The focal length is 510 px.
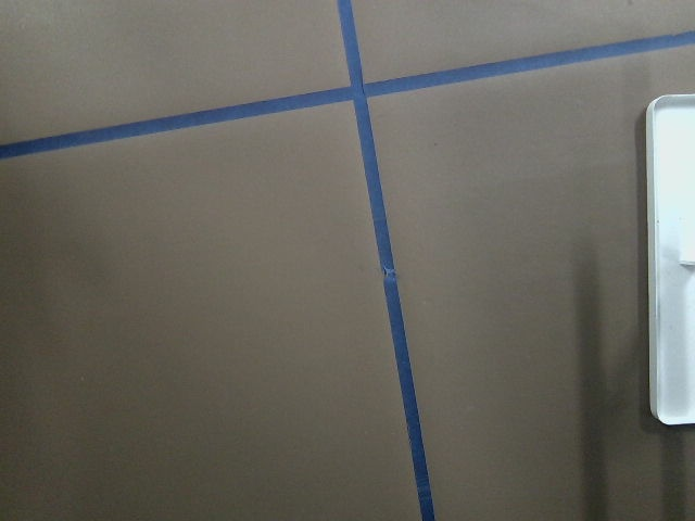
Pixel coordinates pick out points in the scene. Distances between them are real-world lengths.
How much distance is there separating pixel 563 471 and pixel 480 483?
63mm

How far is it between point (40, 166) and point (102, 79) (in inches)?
3.07

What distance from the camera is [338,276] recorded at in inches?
14.72

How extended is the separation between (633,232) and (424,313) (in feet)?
0.544

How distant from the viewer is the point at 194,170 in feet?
1.212

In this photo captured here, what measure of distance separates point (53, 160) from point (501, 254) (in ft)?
1.100

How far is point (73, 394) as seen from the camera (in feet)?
1.237

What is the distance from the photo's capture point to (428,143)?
0.369 meters

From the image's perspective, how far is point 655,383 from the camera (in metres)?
0.375

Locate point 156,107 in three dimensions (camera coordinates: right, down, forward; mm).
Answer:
(-139, -113, 367)

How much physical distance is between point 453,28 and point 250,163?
17.7 centimetres

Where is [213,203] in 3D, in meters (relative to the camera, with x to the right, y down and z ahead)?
(-0.099, -0.044, 0.371)

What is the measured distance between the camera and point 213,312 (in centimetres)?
37.5

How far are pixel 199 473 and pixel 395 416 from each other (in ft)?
0.507

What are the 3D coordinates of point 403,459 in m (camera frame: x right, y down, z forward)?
(0.042, 0.148, 0.381)

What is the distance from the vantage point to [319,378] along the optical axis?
37.8cm

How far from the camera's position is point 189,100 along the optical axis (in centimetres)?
36.7

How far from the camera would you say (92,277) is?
37.3cm
